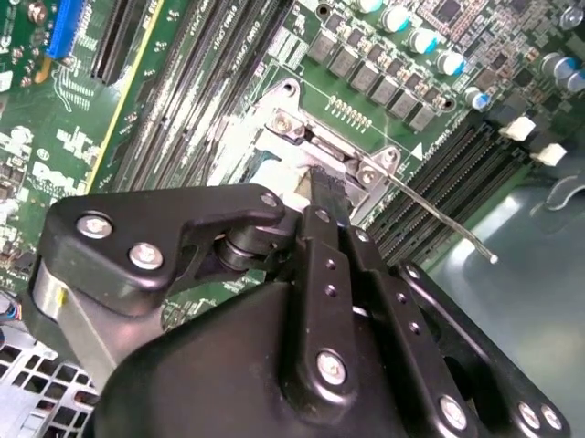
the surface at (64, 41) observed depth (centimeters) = 13.9
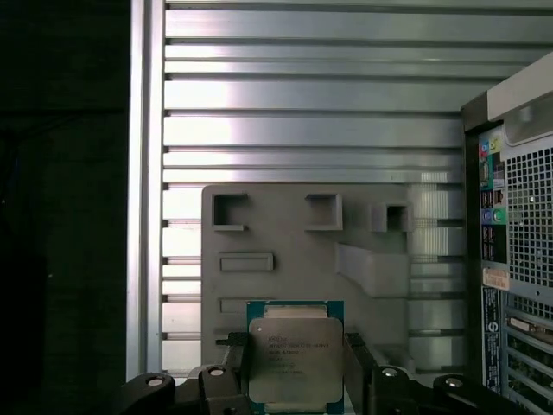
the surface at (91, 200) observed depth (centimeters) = 118.4
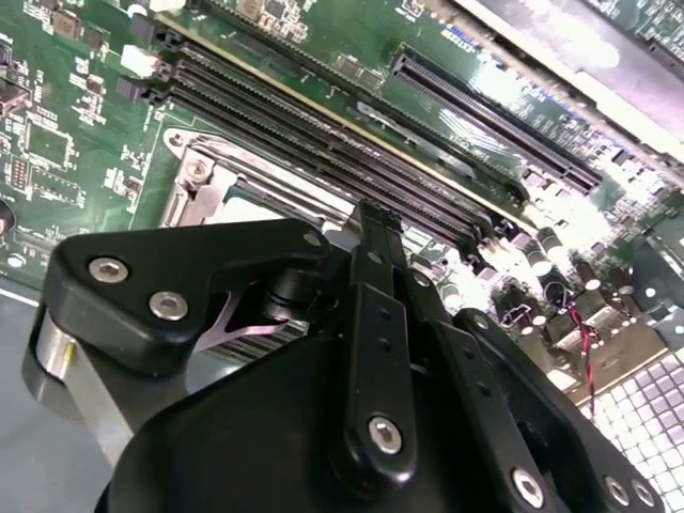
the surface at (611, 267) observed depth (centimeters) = 19.2
